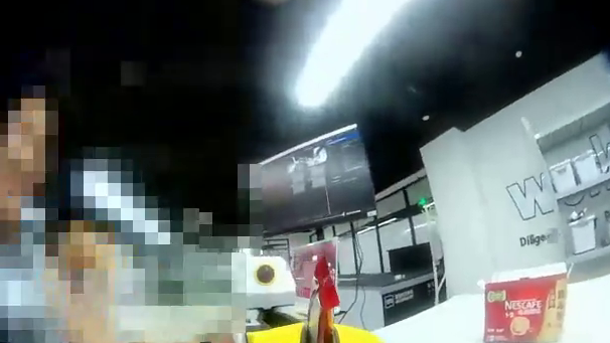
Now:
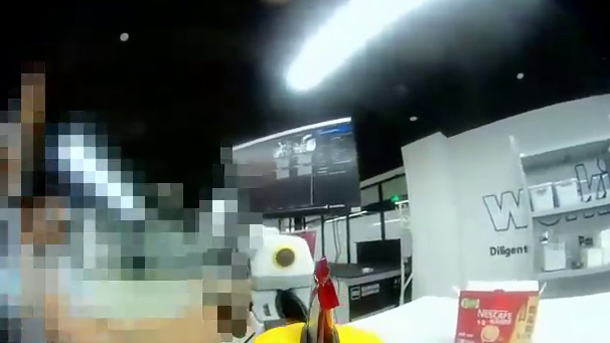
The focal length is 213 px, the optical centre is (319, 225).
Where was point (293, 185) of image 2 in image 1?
[309, 198]
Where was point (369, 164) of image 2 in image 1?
[390, 170]
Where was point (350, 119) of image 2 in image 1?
[356, 125]
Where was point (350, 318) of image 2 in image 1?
[385, 325]
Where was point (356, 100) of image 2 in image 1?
[368, 105]
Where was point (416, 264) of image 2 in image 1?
[447, 265]
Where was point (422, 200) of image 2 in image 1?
[447, 200]
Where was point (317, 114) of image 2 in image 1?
[332, 126]
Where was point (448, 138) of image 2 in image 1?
[464, 132]
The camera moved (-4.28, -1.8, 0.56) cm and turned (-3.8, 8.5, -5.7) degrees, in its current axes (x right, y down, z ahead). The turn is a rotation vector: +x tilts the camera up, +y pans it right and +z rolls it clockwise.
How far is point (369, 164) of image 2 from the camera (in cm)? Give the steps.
Same point in image 1: (390, 170)
Lens distortion: small
With the camera's turn undone = (390, 170) rotated by (3.8, -8.5, 5.7) degrees = (363, 163)
Disparity in x = 363 - 369 = -6 px, too small to triangulate
Depth ≈ 359.3 cm
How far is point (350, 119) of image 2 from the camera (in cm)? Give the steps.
Same point in image 1: (356, 125)
Lens distortion: too large to triangulate
Depth ≈ 69.3 cm
